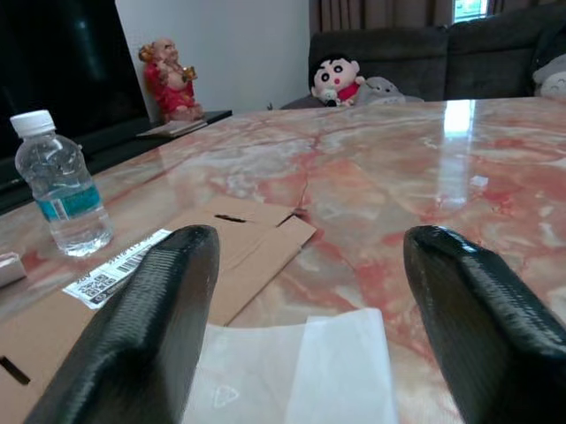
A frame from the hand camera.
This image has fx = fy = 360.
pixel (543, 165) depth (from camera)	39.7 centimeters
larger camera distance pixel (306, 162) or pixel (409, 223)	Pixel (306, 162)
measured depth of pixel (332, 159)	50.8 centimeters
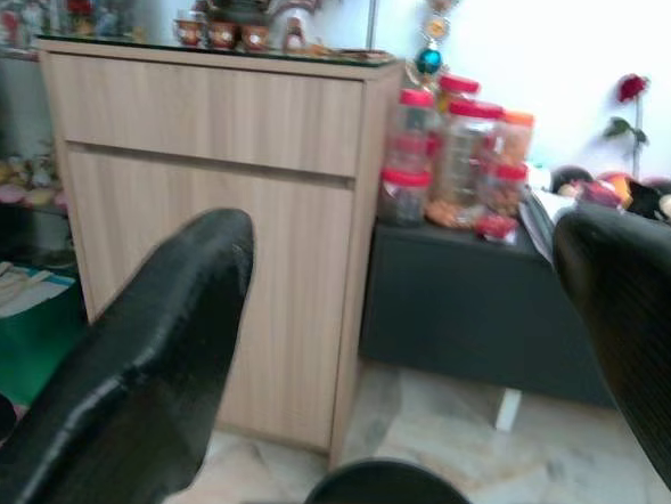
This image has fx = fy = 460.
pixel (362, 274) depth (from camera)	88.5 centimeters
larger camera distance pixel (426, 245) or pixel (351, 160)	Pixel (426, 245)
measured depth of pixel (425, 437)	114.2 centimeters
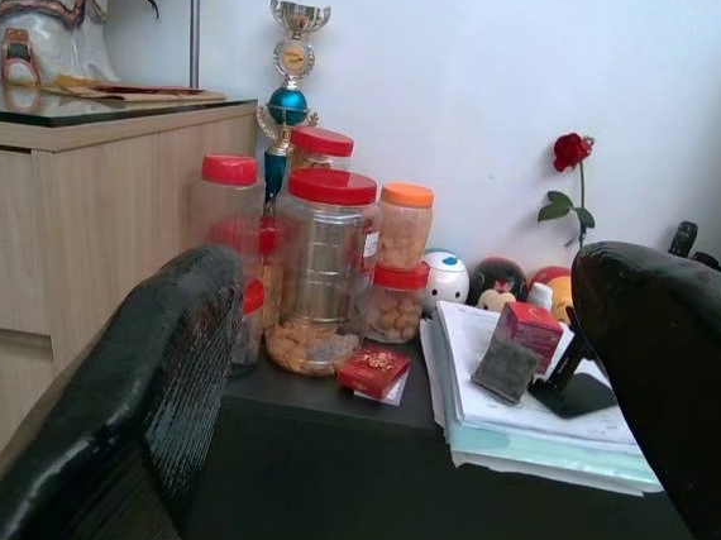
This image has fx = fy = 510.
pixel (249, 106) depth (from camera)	82.0 centimeters
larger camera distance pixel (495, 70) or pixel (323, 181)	Pixel (495, 70)
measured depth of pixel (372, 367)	65.4 centimeters
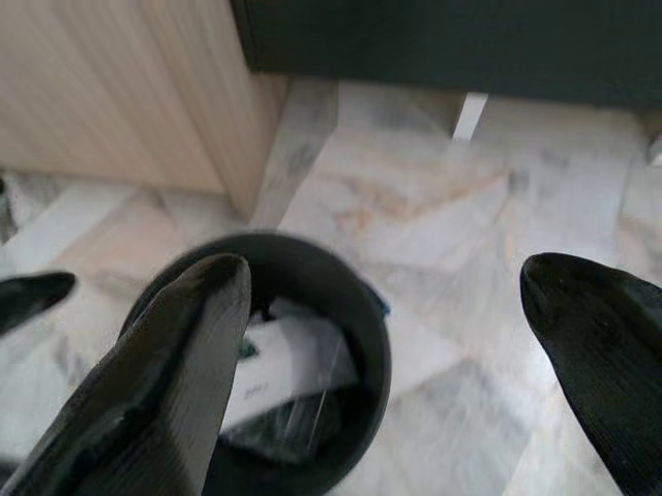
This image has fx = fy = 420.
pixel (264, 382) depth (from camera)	48.5 centimeters
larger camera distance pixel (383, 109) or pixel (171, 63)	Pixel (383, 109)
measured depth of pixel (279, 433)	52.7 centimeters
